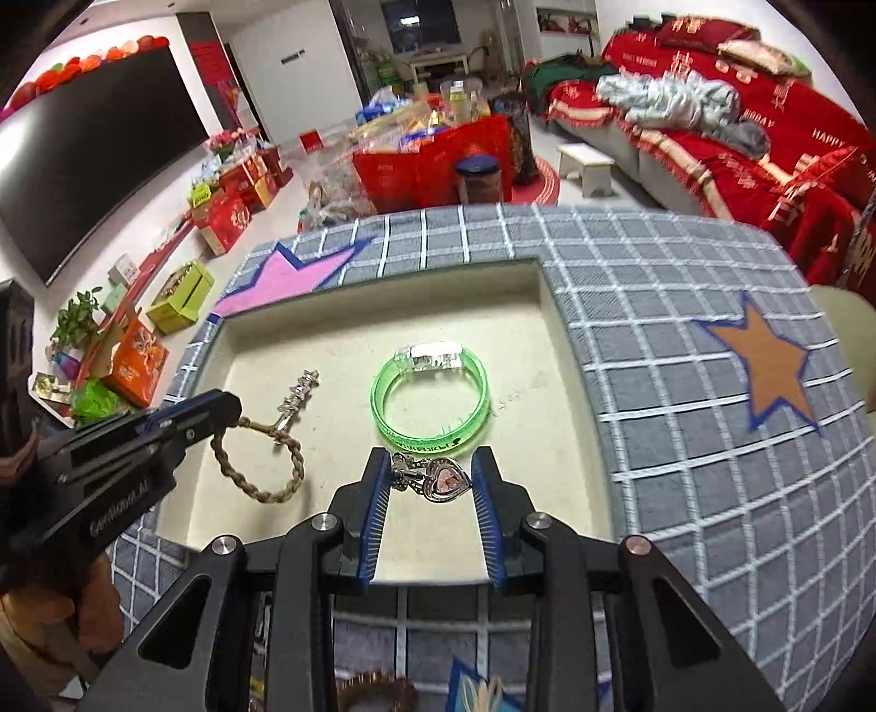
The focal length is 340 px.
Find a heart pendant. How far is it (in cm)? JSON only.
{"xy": [438, 477], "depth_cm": 12.6}
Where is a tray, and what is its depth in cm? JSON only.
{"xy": [553, 307], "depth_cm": 21.6}
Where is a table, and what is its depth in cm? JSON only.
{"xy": [685, 384], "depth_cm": 18.8}
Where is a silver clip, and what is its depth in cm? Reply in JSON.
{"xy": [299, 397], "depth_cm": 24.1}
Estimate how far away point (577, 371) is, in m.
0.183
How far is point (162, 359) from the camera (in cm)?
126.0
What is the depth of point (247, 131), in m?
2.154
